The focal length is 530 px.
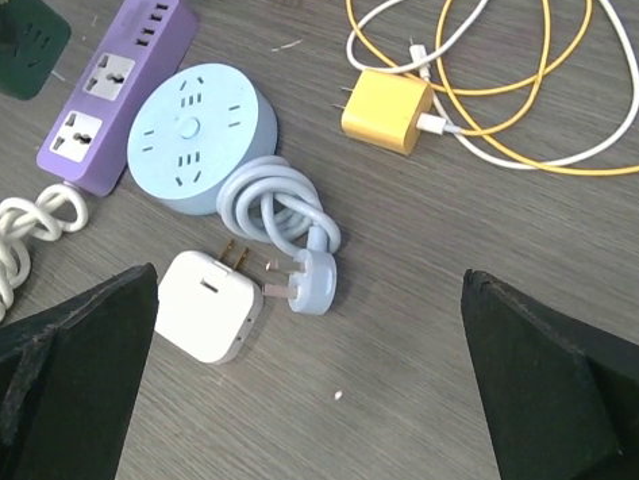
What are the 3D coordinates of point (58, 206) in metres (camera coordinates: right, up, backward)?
(-0.200, 0.026, -0.401)

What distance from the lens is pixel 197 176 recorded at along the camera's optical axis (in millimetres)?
327

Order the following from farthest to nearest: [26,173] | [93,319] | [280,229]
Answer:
[26,173] > [280,229] > [93,319]

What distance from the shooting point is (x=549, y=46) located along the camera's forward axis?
31.5cm

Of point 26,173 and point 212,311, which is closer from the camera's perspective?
point 212,311

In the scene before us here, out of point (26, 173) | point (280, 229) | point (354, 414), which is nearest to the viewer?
point (354, 414)

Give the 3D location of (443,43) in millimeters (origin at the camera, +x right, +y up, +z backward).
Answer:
(78, 122, -325)

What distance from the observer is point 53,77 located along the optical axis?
43.7 cm

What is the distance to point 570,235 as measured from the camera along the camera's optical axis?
0.287 metres

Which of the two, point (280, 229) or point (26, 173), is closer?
point (280, 229)

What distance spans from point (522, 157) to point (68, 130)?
0.304 m

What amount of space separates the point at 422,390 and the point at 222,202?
0.499 feet

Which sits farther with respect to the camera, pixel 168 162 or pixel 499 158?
pixel 168 162

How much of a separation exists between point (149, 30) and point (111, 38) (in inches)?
1.26

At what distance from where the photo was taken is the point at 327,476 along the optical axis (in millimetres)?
295

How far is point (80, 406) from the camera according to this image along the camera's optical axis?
10.5 cm

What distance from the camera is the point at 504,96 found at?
0.316 meters

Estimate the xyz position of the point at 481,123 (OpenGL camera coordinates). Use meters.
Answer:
(0.097, 0.070, -0.315)

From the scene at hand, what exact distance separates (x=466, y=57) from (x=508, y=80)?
0.031 meters

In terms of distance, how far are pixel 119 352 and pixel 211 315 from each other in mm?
198

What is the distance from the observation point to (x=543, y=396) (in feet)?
0.317

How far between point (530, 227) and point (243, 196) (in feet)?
0.527

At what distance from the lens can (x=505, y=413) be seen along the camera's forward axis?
0.116 m
